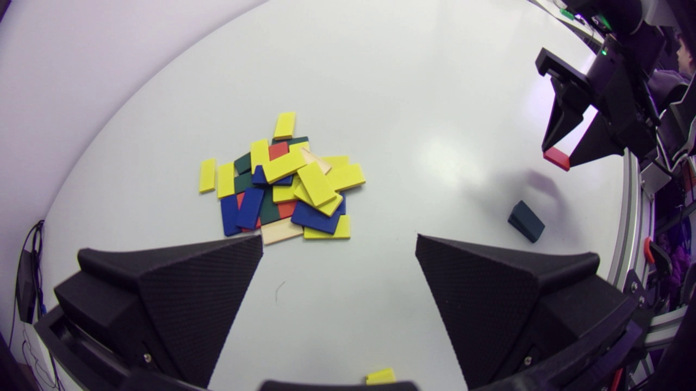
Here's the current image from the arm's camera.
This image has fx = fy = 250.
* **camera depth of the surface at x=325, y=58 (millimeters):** 345
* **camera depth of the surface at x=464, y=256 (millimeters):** 74
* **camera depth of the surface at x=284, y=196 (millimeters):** 233
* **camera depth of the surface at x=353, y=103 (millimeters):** 294
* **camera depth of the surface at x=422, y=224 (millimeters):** 217
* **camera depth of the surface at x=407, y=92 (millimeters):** 295
